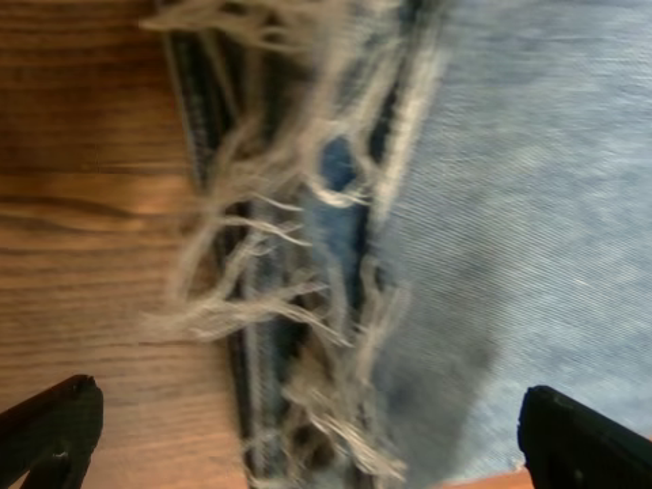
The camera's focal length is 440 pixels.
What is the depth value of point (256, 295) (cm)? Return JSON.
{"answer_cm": 14.4}
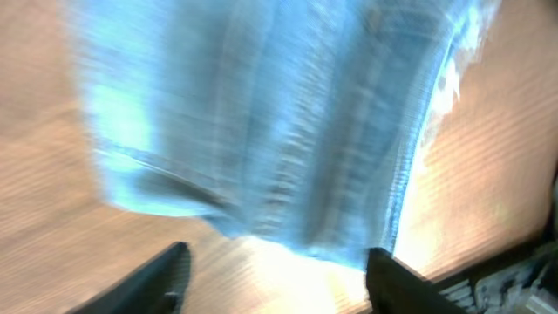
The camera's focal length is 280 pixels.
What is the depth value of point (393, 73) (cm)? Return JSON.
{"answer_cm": 23.7}
